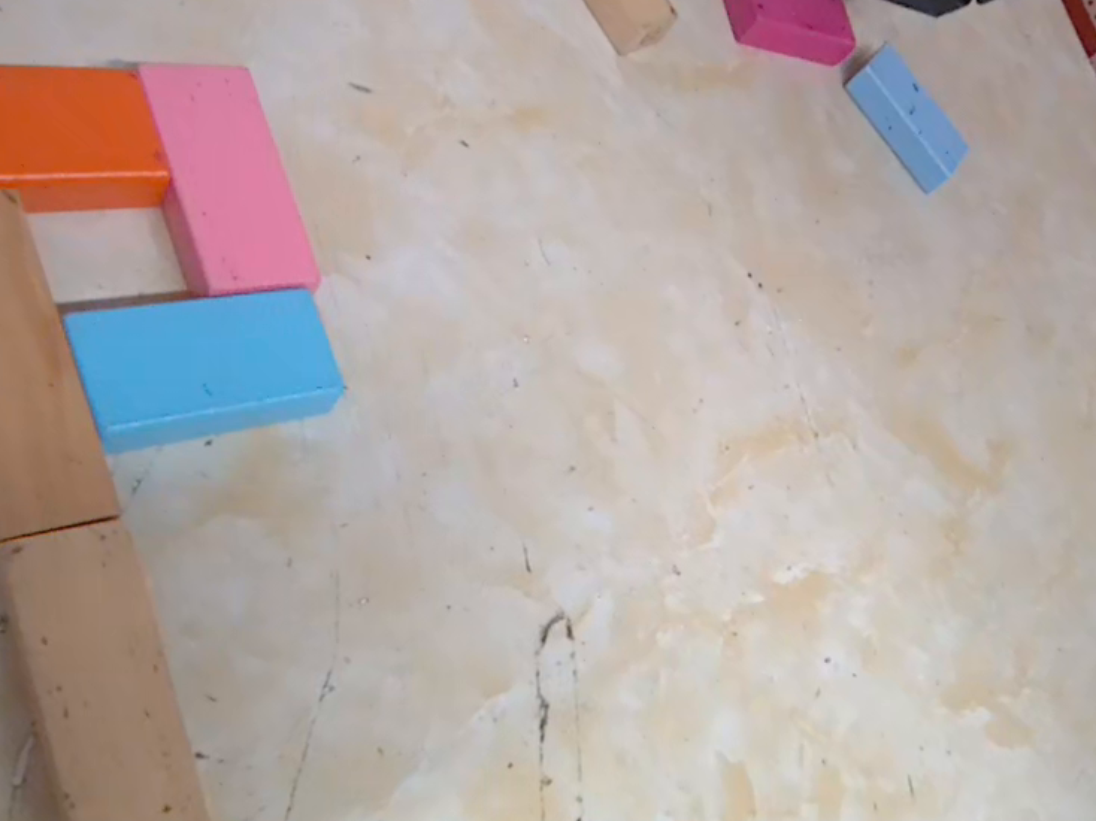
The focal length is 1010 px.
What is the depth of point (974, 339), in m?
0.447
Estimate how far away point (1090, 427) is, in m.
0.478
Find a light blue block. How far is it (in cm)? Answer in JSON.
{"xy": [184, 364], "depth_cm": 23.5}
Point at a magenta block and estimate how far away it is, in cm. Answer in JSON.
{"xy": [781, 11], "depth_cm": 41.8}
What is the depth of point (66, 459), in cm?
21.6
